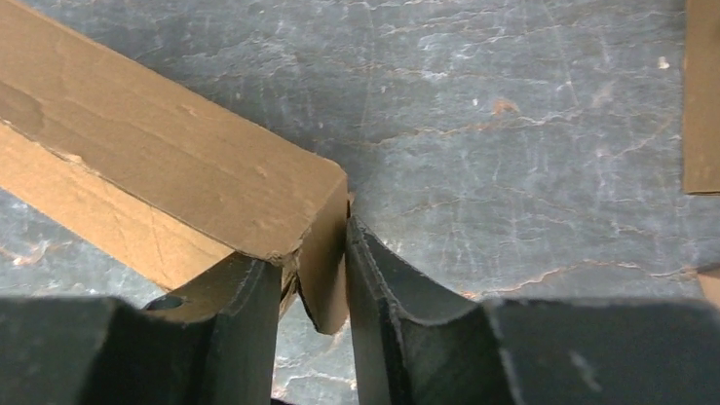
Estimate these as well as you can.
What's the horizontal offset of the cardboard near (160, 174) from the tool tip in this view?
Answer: left by 1.9 in
